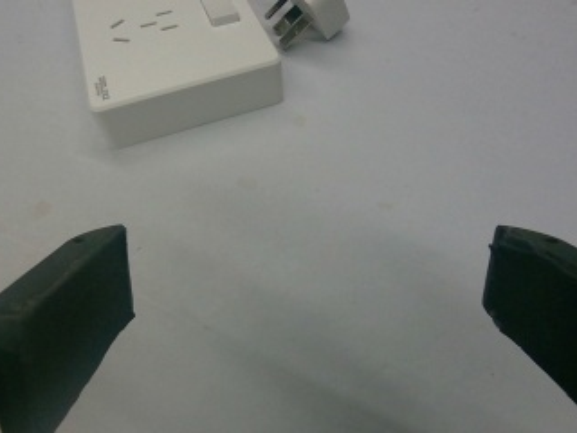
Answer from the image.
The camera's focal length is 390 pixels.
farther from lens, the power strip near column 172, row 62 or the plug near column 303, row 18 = The plug
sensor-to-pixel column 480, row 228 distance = 0.158 metres
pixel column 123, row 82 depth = 0.166 metres
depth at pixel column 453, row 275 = 0.148 metres
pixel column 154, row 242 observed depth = 0.154 metres
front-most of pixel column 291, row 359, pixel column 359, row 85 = Pixel column 291, row 359
